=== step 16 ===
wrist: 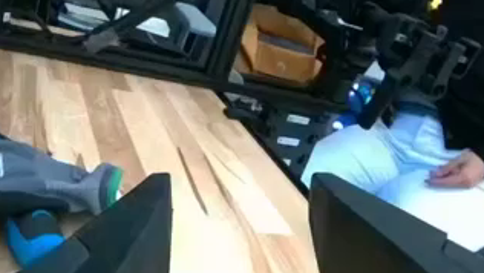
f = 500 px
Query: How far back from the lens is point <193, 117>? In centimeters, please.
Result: 67.9cm
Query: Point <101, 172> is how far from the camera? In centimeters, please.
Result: 36.2cm
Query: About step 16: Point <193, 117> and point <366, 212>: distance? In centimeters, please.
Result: 60.3cm
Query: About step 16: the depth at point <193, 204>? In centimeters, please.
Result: 47.5cm
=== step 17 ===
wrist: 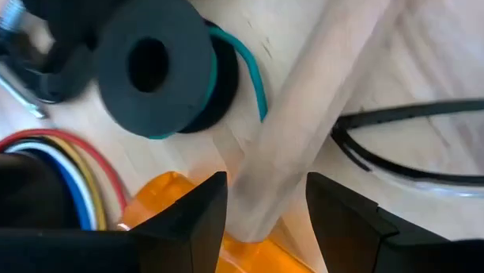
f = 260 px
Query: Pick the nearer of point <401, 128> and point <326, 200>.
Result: point <326, 200>
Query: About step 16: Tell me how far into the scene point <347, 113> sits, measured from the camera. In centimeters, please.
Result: 95.2cm
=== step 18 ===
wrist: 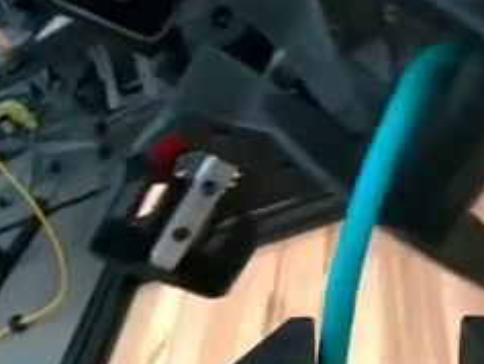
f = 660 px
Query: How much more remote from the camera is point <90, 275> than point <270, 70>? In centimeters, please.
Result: 231.6cm
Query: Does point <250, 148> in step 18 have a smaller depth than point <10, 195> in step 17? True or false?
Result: false
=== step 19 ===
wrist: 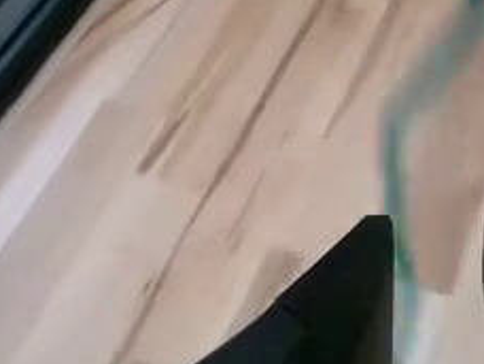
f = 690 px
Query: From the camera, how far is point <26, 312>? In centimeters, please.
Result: 35.0cm
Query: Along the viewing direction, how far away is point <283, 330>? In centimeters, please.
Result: 6.7cm
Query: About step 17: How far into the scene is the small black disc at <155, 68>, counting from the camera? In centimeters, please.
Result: 12.6cm
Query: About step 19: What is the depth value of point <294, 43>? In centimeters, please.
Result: 39.3cm
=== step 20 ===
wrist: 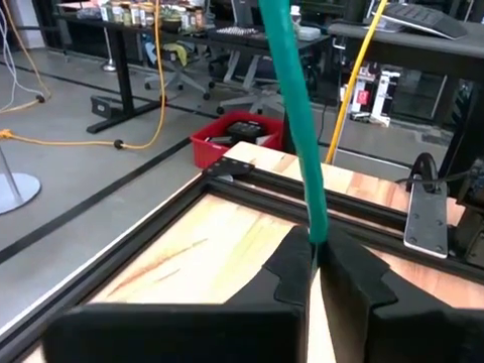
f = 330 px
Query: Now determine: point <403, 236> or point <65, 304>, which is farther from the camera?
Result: point <403, 236>
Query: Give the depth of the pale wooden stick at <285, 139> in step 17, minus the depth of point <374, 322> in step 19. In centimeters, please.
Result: 3.6cm
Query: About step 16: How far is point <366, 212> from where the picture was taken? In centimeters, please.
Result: 8.4cm
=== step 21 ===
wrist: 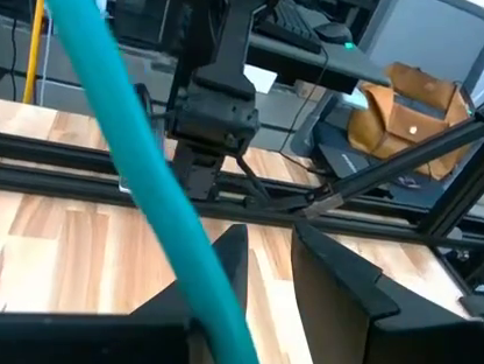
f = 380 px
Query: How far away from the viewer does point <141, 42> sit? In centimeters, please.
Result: 302.4cm
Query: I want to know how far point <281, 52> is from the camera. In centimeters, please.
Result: 73.2cm
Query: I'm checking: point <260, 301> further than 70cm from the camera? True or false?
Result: false
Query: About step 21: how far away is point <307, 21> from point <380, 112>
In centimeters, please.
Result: 63.2cm
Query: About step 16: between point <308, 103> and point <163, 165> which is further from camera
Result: point <308, 103>
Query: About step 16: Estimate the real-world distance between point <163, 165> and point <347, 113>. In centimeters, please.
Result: 51.6cm
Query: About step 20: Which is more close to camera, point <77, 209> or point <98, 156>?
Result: point <77, 209>
